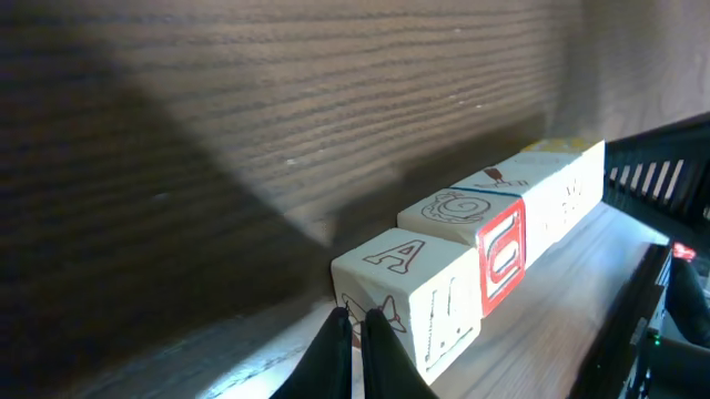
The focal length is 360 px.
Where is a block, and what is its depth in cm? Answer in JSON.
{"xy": [407, 275], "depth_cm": 9.2}
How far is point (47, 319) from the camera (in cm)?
6.3
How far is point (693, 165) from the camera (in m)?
0.162
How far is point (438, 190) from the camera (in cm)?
13.9
